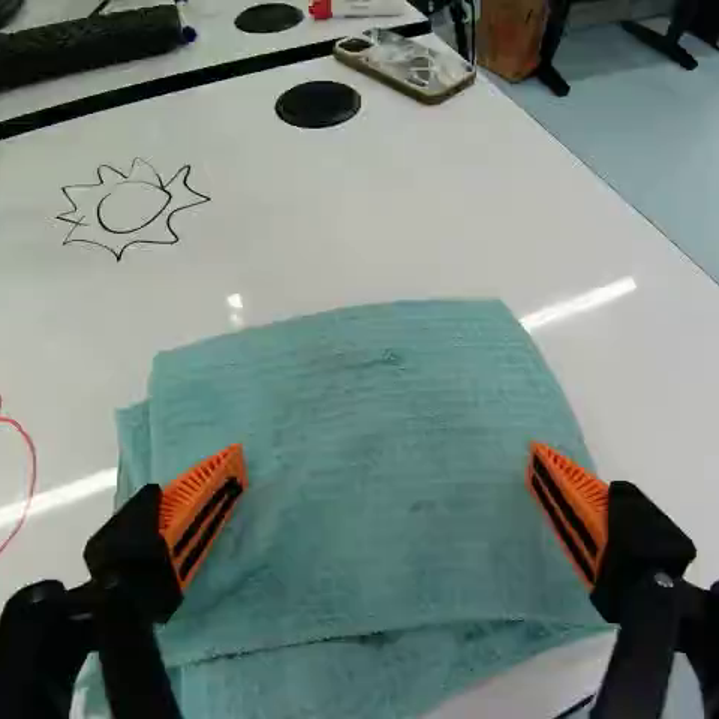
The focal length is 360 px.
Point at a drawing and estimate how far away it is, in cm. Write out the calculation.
Position in the image: (123, 210)
Edges: (70, 224), (191, 188)
Apparent span = sqrt((191 - 70)^2 + (224 - 188)^2) = 126 px
True span: about 10.3 cm
Depth = focal length * true span / apparent span = 360 * 10.3 / 126 = 29.4 cm
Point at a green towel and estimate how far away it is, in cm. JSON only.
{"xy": [387, 568], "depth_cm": 16.1}
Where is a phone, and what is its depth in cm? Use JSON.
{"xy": [430, 75], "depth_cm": 37.9}
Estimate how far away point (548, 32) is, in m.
1.71
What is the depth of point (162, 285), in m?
0.27
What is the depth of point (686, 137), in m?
1.68
